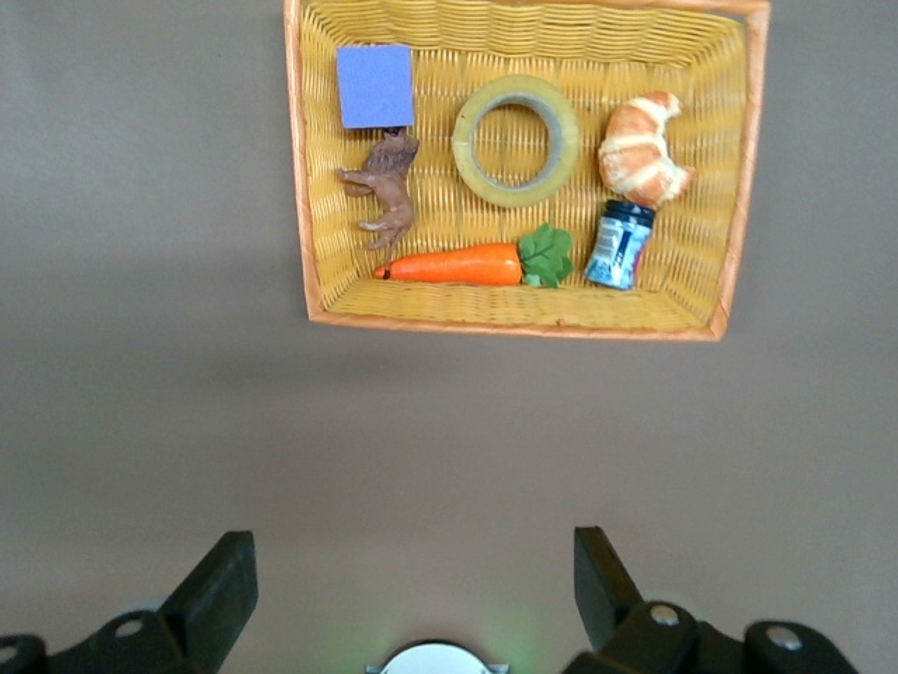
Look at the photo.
**Question:** Quick sanity check: is the tape located at [531, 91] closer than 60 cm to the end effector tips? Reply YES or NO.
**Answer:** YES

**Question:** Along the tool's pointing axis, how far past the tip is the purple block located at [372, 73]? A rough figure will do.
**Answer:** 30 cm

**Question:** how far sideways is the croissant located at [637, 169] from the tool tip
A rough figure will do.
**Answer:** 18 cm to the right

